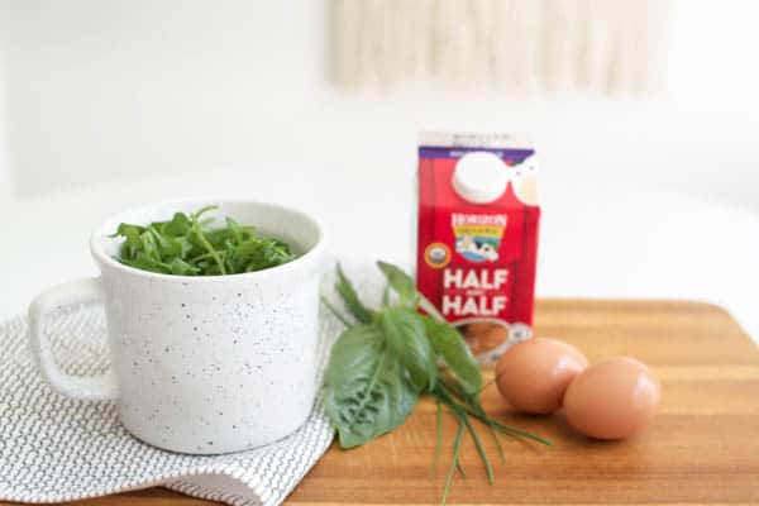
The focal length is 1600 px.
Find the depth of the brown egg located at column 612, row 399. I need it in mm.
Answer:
777 millimeters
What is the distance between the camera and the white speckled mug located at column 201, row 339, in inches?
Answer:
29.1 inches
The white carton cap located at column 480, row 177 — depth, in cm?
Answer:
85.5 centimeters
